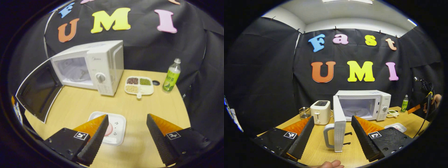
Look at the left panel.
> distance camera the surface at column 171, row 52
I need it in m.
0.48
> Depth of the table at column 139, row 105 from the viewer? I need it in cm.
34
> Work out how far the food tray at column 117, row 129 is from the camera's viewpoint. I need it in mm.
256
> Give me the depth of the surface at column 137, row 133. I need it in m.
0.23
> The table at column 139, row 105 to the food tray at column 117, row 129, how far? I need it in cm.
16
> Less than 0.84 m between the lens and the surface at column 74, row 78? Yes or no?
yes
